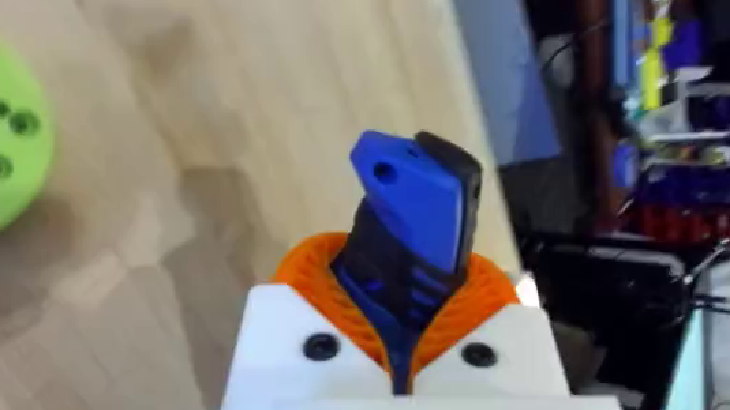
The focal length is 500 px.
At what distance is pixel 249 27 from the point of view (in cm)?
27.8

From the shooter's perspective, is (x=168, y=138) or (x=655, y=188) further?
(x=655, y=188)

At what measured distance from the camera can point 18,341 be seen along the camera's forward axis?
0.660ft

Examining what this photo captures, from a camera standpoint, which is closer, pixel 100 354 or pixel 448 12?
pixel 100 354

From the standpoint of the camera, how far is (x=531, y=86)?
1364 millimetres

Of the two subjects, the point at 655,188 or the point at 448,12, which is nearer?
the point at 448,12

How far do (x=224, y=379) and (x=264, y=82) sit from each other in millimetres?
166

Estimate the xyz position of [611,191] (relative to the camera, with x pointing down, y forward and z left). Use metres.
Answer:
(-0.036, 1.259, -0.640)

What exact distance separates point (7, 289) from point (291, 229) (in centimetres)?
14.3

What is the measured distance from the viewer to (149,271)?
24.0 cm

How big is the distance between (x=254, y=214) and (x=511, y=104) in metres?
1.267

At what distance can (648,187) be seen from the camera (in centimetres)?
342.5

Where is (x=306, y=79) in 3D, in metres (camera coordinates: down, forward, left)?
(-0.078, 0.310, 0.036)

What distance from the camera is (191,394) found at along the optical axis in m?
0.260

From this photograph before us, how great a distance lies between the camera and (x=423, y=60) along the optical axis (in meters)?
0.406

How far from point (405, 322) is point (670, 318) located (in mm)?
2046

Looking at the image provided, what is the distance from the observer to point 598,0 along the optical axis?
3.654ft

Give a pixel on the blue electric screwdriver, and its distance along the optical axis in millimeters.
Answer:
[412,221], 160 millimeters
